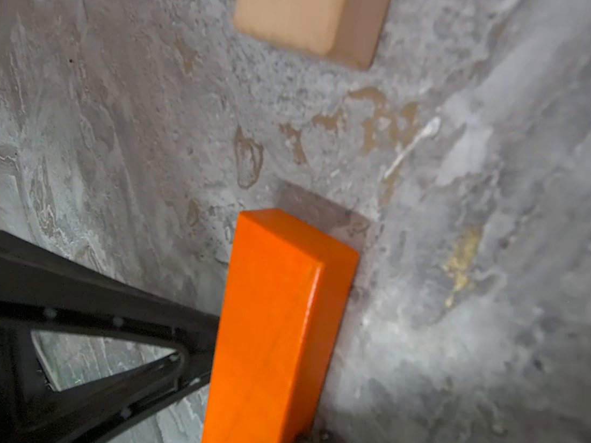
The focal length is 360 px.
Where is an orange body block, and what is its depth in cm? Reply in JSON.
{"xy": [291, 267], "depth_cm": 7.6}
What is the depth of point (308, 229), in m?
0.09
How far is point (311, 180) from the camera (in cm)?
8.9
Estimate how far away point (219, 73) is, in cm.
10.6
